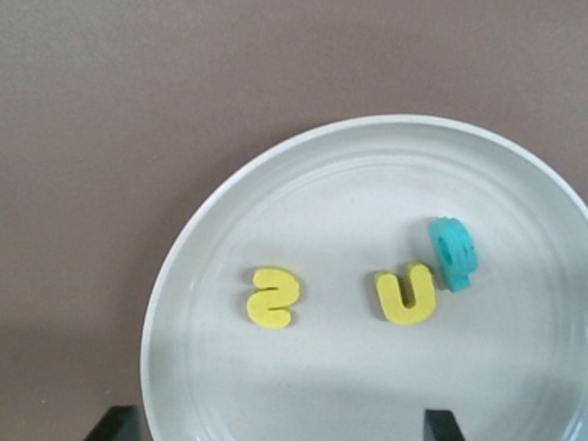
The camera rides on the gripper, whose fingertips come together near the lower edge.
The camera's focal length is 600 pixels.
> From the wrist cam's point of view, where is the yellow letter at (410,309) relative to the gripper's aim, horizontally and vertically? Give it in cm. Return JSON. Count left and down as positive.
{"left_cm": -4.8, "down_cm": -1.0}
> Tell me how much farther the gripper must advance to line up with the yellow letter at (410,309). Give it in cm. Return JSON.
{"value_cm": 8.8}
